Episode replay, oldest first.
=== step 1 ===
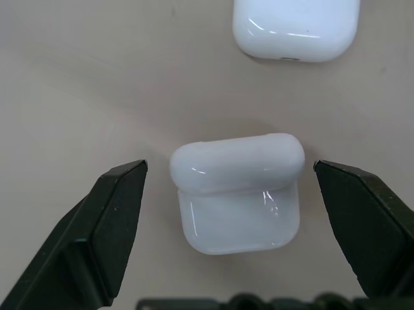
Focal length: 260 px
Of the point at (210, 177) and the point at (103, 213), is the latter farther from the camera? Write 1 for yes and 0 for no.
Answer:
0
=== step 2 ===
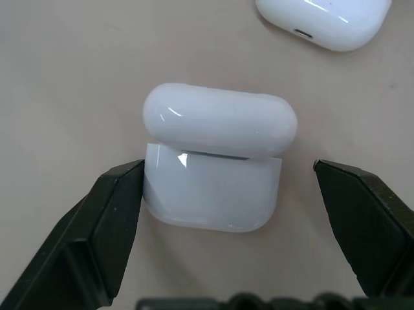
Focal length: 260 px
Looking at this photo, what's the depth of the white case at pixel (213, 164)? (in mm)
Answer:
87 mm
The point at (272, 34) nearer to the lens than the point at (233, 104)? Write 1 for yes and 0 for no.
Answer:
0
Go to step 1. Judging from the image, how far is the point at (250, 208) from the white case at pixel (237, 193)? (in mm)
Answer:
8 mm
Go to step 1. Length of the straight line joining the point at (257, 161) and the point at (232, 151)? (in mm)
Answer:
9 mm
